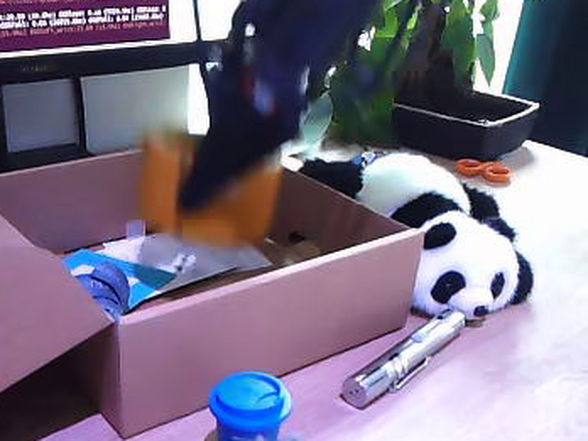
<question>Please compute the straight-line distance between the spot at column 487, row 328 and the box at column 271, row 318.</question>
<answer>From the spot at column 487, row 328 to the box at column 271, row 318 it is 16.9 centimeters.</answer>
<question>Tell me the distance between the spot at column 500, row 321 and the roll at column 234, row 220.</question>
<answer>The 3D distance between the spot at column 500, row 321 and the roll at column 234, row 220 comes to 18.8 centimeters.</answer>
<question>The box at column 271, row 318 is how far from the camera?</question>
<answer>The box at column 271, row 318 appears at a camera distance of 39.5 centimeters.</answer>
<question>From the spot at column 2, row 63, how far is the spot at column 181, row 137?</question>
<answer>Taking depth into account, the spot at column 2, row 63 and the spot at column 181, row 137 are 16.3 centimeters apart.</answer>
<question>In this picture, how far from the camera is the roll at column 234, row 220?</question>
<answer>The range from the camera to the roll at column 234, row 220 is 46.6 centimeters.</answer>
